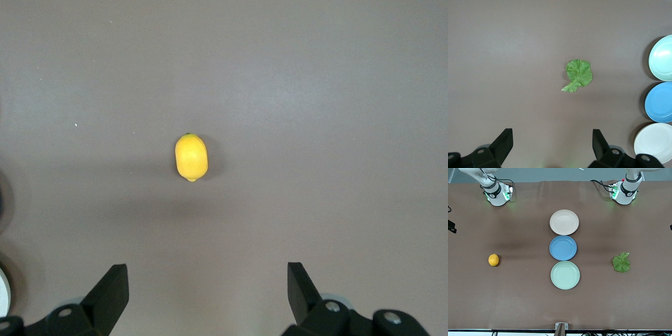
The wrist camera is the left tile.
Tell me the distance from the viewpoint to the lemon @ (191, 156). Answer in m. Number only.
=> 0.501
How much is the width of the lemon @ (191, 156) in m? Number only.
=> 0.062
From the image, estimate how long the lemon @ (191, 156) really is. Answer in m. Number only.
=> 0.092
